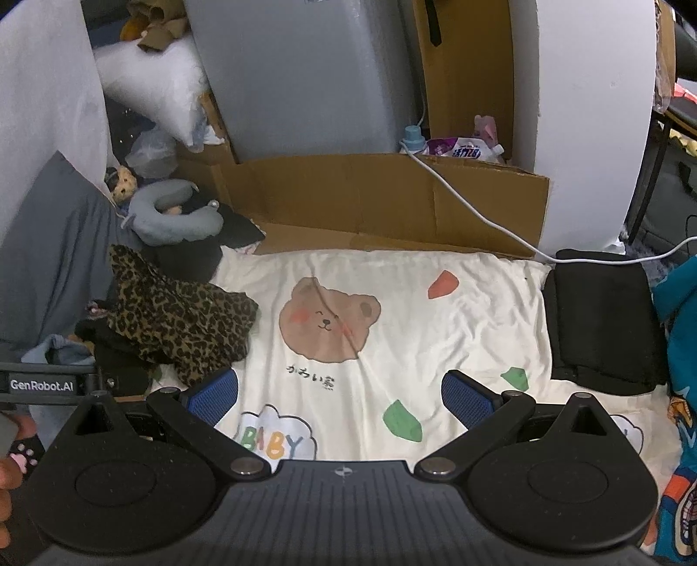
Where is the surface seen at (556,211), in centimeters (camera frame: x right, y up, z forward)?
(43.2, 16.1, 54.0)

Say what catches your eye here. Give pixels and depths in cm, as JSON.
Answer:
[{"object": "cream cotton sheet", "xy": [458, 313], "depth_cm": 57.9}, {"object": "black folded cloth", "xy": [603, 317], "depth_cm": 45.2}]

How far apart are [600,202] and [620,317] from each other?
0.236 m

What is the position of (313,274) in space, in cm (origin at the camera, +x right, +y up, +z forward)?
(-7.0, 3.6, 72.2)

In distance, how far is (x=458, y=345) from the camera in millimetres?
534

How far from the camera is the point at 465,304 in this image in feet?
1.929

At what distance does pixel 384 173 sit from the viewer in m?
0.666

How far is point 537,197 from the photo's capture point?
1.734 ft

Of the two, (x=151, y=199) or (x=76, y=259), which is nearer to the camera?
(x=76, y=259)

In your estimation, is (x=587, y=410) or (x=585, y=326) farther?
(x=585, y=326)

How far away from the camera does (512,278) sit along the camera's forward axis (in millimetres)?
588

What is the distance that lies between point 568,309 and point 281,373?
21.44 inches

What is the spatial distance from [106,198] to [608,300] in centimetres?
122.3

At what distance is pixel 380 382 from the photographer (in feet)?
1.708

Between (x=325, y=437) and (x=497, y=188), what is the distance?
54.6 centimetres

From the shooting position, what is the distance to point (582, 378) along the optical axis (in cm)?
41.5

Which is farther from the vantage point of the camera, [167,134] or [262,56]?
[167,134]

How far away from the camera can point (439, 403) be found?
0.472m
